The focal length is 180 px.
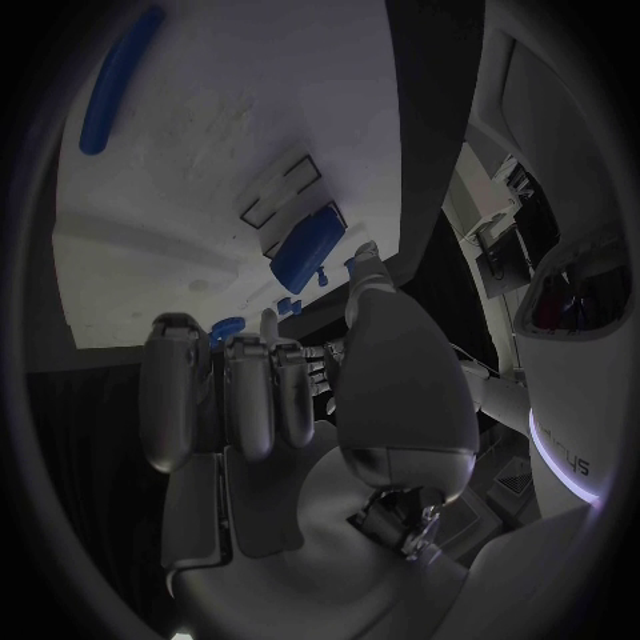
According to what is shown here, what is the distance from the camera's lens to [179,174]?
0.226 ft

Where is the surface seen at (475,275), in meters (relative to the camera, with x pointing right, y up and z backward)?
(1.348, 0.300, -1.145)

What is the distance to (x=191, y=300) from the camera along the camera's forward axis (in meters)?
0.16

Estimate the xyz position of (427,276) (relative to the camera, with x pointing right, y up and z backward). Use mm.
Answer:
(826, 255, -1166)

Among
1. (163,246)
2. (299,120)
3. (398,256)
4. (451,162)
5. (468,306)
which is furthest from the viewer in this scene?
(468,306)

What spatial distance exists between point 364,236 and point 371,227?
0.54 inches

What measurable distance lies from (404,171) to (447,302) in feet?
4.28

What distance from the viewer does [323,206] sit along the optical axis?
0.12 metres

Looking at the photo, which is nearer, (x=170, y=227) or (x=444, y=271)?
(x=170, y=227)

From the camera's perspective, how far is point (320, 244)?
0.407ft

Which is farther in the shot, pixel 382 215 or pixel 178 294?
pixel 382 215

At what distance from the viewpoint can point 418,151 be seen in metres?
0.11

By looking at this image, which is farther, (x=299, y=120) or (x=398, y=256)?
(x=398, y=256)

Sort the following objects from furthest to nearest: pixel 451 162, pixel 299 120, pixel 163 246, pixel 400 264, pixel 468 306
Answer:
pixel 468 306 > pixel 400 264 > pixel 451 162 > pixel 163 246 > pixel 299 120

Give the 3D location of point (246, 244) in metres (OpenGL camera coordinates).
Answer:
(-0.063, 0.054, -0.148)

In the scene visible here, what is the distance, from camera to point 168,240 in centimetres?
9.9

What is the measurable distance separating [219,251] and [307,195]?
0.09m

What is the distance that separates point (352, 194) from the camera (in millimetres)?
141

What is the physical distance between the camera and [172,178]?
68 millimetres

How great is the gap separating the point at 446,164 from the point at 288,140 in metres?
0.17

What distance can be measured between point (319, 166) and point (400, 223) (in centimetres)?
16.2

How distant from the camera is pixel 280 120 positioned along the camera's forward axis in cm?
7.1

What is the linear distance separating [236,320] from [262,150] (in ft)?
0.78
